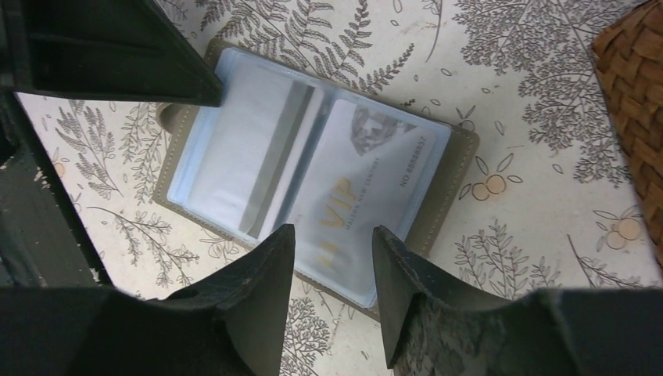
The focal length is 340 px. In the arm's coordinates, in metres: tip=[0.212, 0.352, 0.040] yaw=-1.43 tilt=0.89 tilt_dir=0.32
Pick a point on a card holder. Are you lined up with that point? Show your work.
Card holder: at (305, 156)
Going straight down, the gripper lands at: (343, 228)
Gap right in the image ≈ -0.020 m
Gap up in the image ≈ 0.036 m
Image right, in the arm's axes = (cos(yaw), sin(yaw)) = (cos(-1.43), sin(-1.43)) = (0.140, -0.990)
Image up, in the arm's axes = (-sin(yaw), cos(yaw)) = (0.990, 0.140)
Move = gap right · image right + gap up · image up = -0.020 · (0.140, -0.990) + 0.036 · (0.990, 0.140) = (0.033, 0.025) m
Target = tip + move = (0.212, 0.352) + (0.033, 0.025) = (0.245, 0.377) m
Length of the move = √(0.033² + 0.025²) = 0.041 m
Lined up (within 0.02 m)? 0.041 ≥ 0.02, so no
